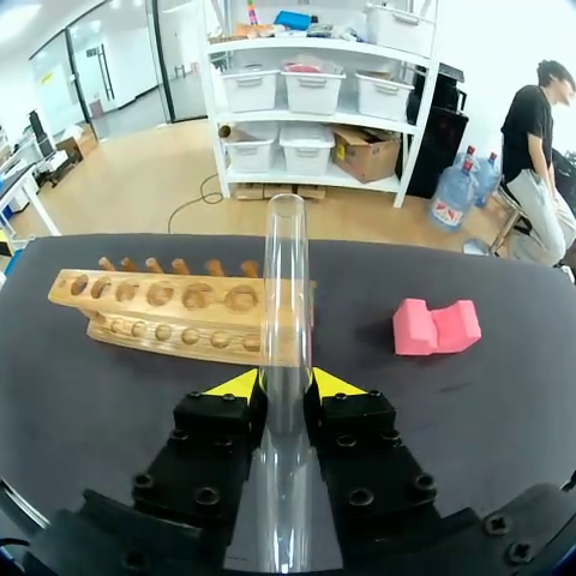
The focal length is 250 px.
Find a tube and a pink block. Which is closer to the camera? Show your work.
Tube: pixel (286, 459), depth ≈ 8.8 cm
Pink block: pixel (413, 324), depth ≈ 20.0 cm
Comparison: 8.8 < 20.0
Closer: tube
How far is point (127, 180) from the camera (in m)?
1.86
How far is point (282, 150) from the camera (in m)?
1.50
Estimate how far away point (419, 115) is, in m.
1.01
